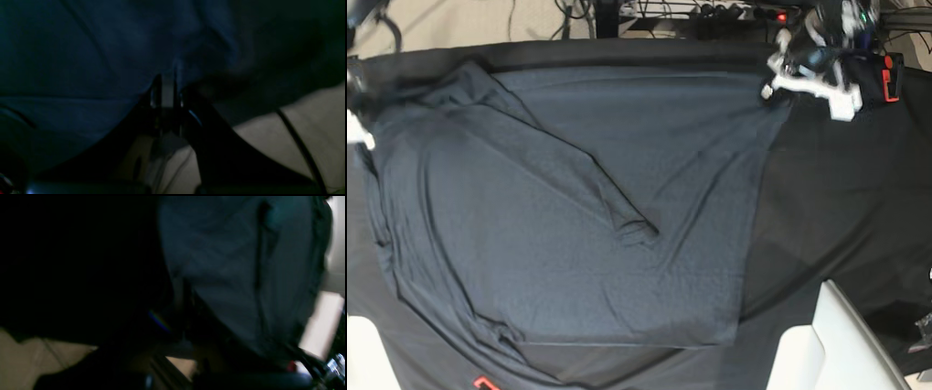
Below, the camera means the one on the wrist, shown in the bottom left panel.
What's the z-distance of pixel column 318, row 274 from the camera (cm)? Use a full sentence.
Relative to the camera, pixel column 318, row 274 sits at a depth of 50.7 cm.
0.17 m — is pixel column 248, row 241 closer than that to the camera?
No
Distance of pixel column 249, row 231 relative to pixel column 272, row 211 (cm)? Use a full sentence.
Measured point to point, pixel column 272, row 211 and pixel column 249, row 231 are 7.6 cm apart.
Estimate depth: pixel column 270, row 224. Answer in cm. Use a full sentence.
Pixel column 270, row 224 is at a depth of 28.5 cm.
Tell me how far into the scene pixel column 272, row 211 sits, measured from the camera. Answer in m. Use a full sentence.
From the viewpoint of this photo, pixel column 272, row 211 is 0.280 m away.
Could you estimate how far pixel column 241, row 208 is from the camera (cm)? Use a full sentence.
The distance from the camera to pixel column 241, row 208 is 24.3 cm.
